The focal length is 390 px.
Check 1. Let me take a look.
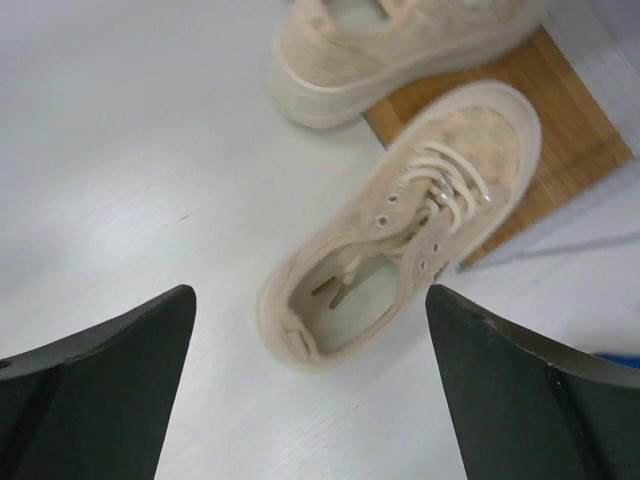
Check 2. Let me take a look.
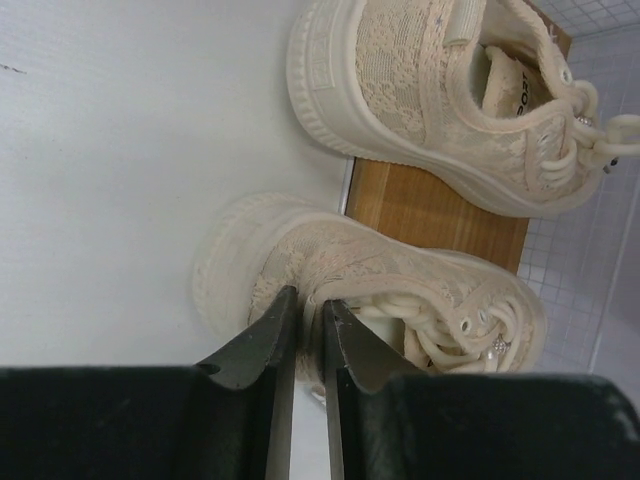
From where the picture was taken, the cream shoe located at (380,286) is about 142 mm away.
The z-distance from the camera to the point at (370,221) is 238 mm.
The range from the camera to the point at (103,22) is 157 mm.
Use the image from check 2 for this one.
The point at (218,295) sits 168 mm from the camera.
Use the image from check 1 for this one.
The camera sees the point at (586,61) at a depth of 347 mm.
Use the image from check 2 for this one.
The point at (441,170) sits 234 mm from the camera.
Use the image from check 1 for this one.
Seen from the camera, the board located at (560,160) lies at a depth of 323 mm.
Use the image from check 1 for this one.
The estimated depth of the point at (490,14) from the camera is 278 mm.
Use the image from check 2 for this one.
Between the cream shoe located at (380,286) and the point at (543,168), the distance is 138 mm.
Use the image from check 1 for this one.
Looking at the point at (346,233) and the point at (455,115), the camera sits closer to the point at (346,233).
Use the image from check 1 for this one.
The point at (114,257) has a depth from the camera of 280 mm.
